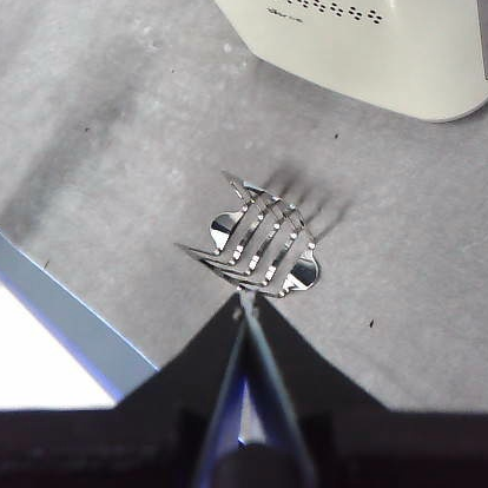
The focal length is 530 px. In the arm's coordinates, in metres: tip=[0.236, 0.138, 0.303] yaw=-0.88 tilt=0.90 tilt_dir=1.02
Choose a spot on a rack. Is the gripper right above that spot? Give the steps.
Rack: at (259, 239)
Spot straight below the gripper: (407, 422)
Gap right in the image: about -0.107 m
Gap up in the image: about 0.150 m
Image right, in the arm's axes = (cos(yaw), sin(yaw)) = (cos(-0.88), sin(-0.88)) = (0.637, -0.771)
Image up, in the arm's axes = (-sin(yaw), cos(yaw)) = (0.771, 0.637)
Move = gap right * image right + gap up * image up = -0.107 * (0.637, -0.771) + 0.150 * (0.771, 0.637) = (0.047, 0.178) m
Goal = tip + move = (0.236, 0.138) + (0.047, 0.178) = (0.283, 0.316) m
Distance to move = sqrt(0.047^2 + 0.178^2) = 0.184 m
Lined up (within 0.02 m)? 0.184 >= 0.02, so no
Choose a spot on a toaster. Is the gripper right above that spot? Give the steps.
Toaster: at (378, 12)
Spot straight below the gripper: (407, 422)
Gap right in the image: about 0.030 m, ignoring height (the point only appears left of the landing spot because of the viewpoint)
Gap up in the image: about 0.209 m
Image right, in the arm's axes = (cos(yaw), sin(yaw)) = (cos(-0.88), sin(-0.88)) = (0.637, -0.771)
Image up, in the arm's axes = (-sin(yaw), cos(yaw)) = (0.771, 0.637)
Move = gap right * image right + gap up * image up = 0.030 * (0.637, -0.771) + 0.209 * (0.771, 0.637) = (0.180, 0.110) m
Goal = tip + move = (0.236, 0.138) + (0.180, 0.110) = (0.416, 0.248) m
Distance to move = sqrt(0.180^2 + 0.110^2) = 0.211 m
Lined up (within 0.02 m)? 0.211 >= 0.02, so no
